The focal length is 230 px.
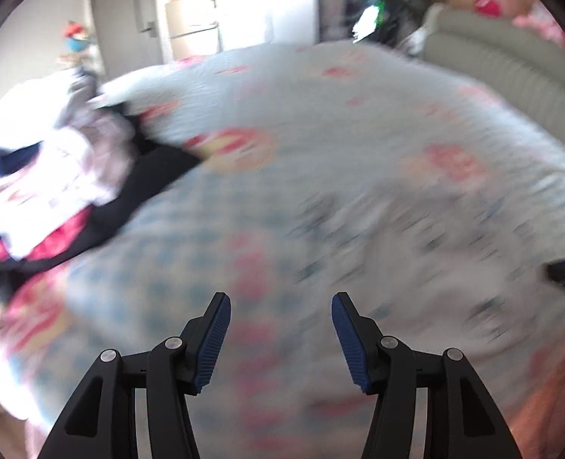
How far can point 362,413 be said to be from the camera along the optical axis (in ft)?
0.32

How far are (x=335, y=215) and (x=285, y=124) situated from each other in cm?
21.0

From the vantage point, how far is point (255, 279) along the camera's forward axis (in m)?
0.15

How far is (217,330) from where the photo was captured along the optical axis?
0.282 ft

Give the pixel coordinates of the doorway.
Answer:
[194,27]

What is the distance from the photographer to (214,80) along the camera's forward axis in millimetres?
557

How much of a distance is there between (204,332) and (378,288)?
0.11 m

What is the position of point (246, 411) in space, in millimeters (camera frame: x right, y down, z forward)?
(-20, 101, 100)

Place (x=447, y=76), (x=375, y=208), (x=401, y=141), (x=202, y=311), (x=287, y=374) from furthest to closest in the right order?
(x=447, y=76) > (x=401, y=141) > (x=375, y=208) > (x=202, y=311) > (x=287, y=374)

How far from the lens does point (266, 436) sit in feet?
0.30

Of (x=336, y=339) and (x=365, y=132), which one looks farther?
(x=365, y=132)

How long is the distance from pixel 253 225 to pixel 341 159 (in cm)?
14.5

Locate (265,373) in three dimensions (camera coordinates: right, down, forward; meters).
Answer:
(-0.010, 0.082, 0.116)

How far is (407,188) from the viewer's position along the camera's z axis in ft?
0.75

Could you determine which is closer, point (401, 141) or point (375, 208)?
point (375, 208)

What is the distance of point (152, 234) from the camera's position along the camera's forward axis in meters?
0.18

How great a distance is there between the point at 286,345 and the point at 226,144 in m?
0.26

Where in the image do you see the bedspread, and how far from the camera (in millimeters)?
[323, 145], 291 millimeters

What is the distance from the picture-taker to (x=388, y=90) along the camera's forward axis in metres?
0.52
